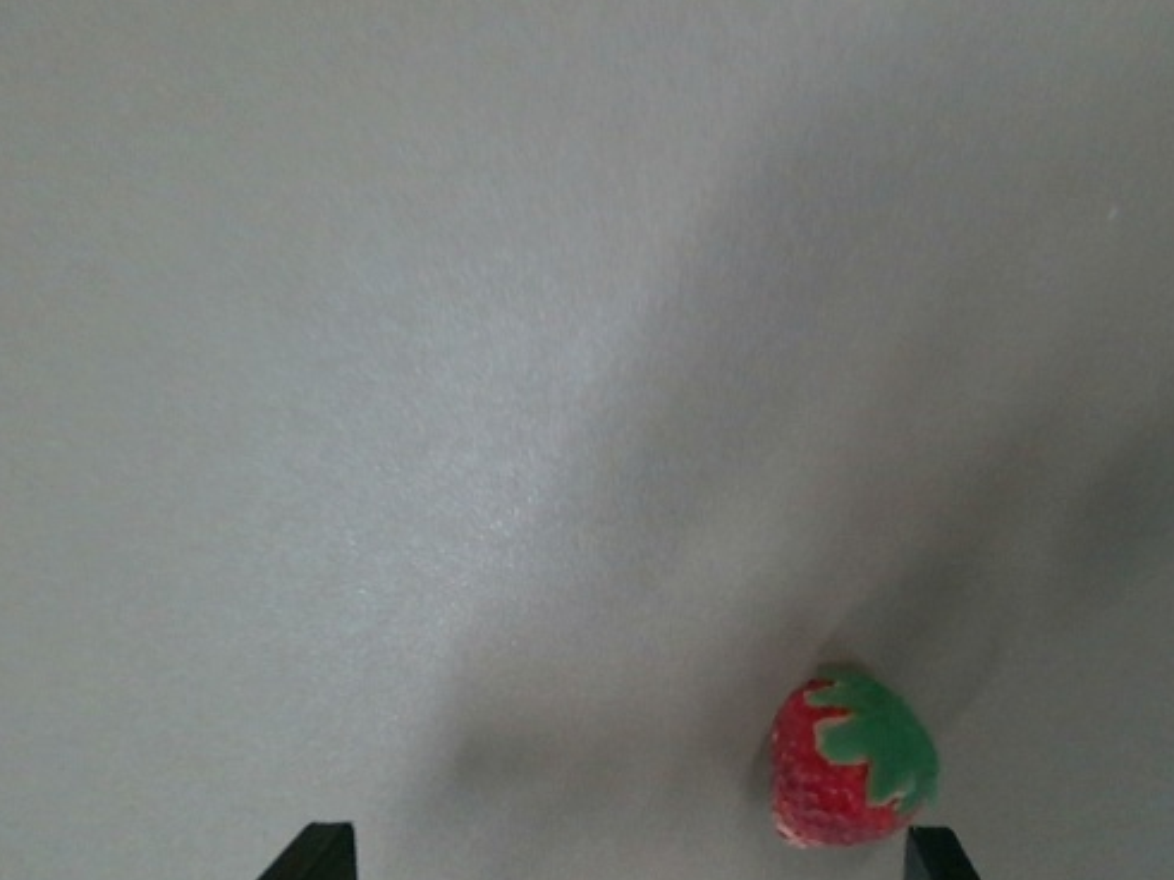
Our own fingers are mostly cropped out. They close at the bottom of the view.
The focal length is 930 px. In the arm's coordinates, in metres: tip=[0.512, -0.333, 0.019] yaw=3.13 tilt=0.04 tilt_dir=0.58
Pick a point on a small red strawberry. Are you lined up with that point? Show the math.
Small red strawberry: at (857, 761)
Going straight down, the gripper lands at: (643, 794)
Error right in the image ≈ 0.039 m
Error up in the image ≈ 0.015 m
Image right, in the arm's axes = (cos(yaw), sin(yaw)) = (cos(3.13), sin(3.13)) = (-1.000, 0.012)
Image up, in the arm's axes = (-sin(yaw), cos(yaw)) = (-0.012, -1.000)
Move = error right * image right + error up * image up = 0.039 * (-1.000, 0.012) + 0.015 * (-0.012, -1.000) = (-0.039, -0.015) m
New position = tip + move = (0.512, -0.333) + (-0.039, -0.015) = (0.473, -0.348) m
Length of the move = sqrt((-0.039)^2 + (-0.015)^2) = 0.042 m
Lined up (within 0.02 m)? 0.042 >= 0.02, so no
